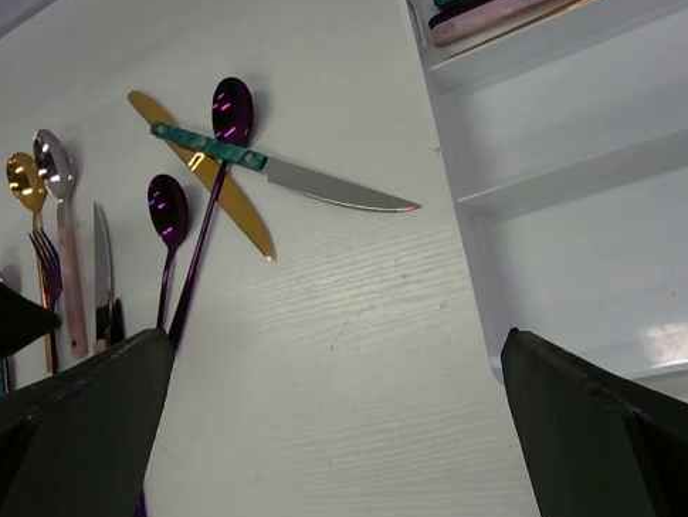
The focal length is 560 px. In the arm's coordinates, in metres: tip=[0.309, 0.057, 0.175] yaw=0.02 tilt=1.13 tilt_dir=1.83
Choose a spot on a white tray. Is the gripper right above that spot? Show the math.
White tray: at (678, 196)
Spot straight below the gripper: (489, 364)
Error right in the image ≈ 0.098 m
Error up in the image ≈ 0.077 m
Image right, in the arm's axes = (cos(yaw), sin(yaw)) = (cos(0.02), sin(0.02)) = (1.000, 0.020)
Image up, in the arm's axes = (-sin(yaw), cos(yaw)) = (-0.020, 1.000)
Move = error right × image right + error up × image up = 0.098 × (1.000, 0.020) + 0.077 × (-0.020, 1.000) = (0.096, 0.079) m
Goal = tip + move = (0.309, 0.057) + (0.096, 0.079) = (0.405, 0.136) m
Distance to move = √(0.096² + 0.079²) = 0.124 m
Lined up (within 0.02 m)? 0.124 ≥ 0.02, so no
